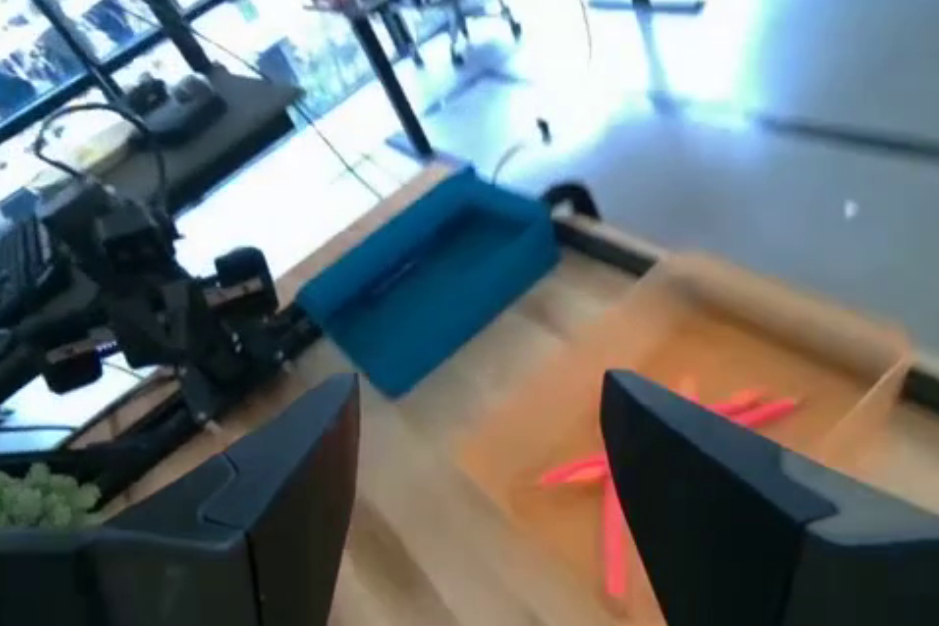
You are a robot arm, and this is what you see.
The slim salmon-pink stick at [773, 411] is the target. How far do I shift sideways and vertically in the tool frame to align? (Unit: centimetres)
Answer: Move 23.6 cm to the right and 18.8 cm down.
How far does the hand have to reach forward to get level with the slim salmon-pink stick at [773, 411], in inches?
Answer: Estimated 11.9 in.
